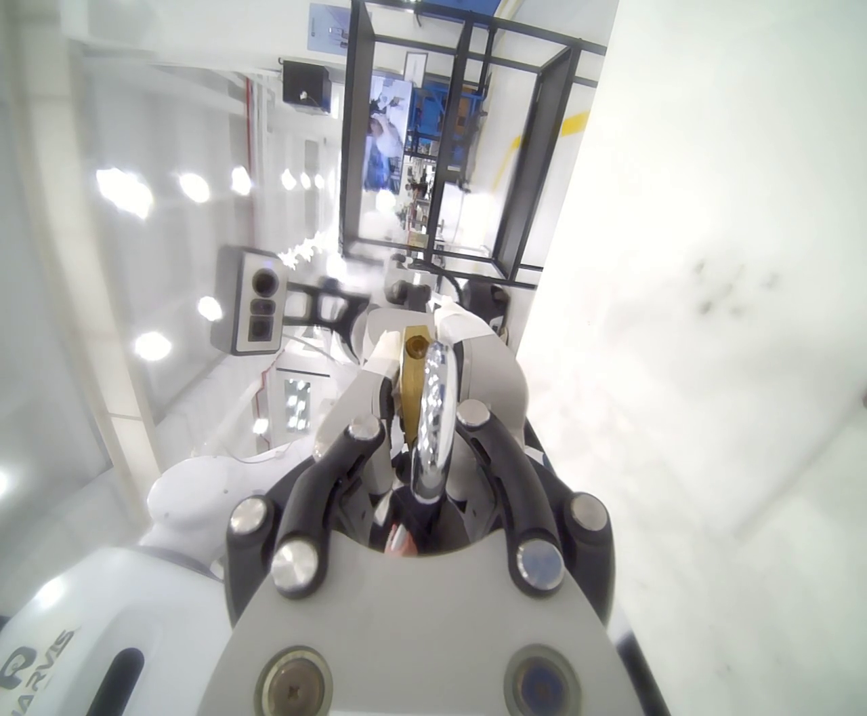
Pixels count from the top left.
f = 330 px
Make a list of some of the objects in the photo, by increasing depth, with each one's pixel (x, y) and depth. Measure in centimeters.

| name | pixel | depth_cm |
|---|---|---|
| black metal frame | [555, 80] | 103.5 |
| black speaker box | [307, 86] | 339.7 |

